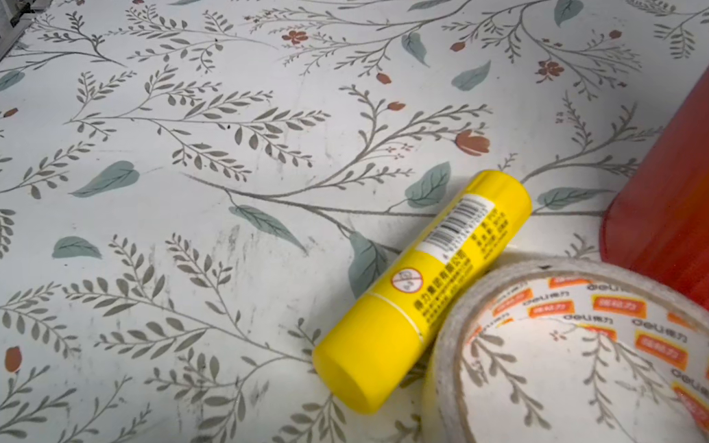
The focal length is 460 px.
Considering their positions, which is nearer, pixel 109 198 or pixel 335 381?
pixel 335 381

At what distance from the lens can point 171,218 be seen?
0.640 feet

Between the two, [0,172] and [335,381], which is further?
[0,172]

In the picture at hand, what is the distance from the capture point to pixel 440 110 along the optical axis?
0.25 m

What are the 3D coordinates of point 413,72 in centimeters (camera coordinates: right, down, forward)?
(3.0, -7.7, 26.9)

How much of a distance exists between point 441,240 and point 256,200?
85 mm

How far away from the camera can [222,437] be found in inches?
5.59

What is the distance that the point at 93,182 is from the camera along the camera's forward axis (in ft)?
0.68

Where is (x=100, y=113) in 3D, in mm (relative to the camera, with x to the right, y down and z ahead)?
(-140, -56, 237)

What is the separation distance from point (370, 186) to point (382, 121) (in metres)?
0.04

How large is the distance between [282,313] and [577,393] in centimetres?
9.9

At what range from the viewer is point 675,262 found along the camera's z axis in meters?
0.16

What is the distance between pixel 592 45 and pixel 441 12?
0.281 ft

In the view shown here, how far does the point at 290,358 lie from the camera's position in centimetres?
16.0

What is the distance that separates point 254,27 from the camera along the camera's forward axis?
0.29 m

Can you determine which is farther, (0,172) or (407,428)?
(0,172)

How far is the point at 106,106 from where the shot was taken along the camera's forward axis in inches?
9.45
